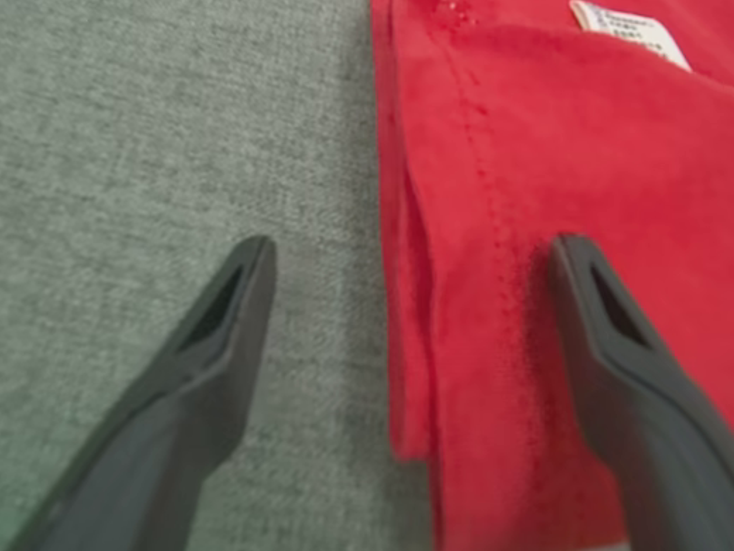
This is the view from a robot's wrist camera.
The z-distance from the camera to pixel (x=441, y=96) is 12.8 cm.
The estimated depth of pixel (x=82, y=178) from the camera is 10.3 cm.
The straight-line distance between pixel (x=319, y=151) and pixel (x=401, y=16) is 4.0 cm.
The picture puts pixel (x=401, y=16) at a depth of 13.8 cm.
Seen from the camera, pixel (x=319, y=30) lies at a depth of 13.6 cm.
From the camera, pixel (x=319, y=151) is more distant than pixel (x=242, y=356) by 3.2 cm.
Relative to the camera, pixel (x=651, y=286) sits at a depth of 12.3 cm.
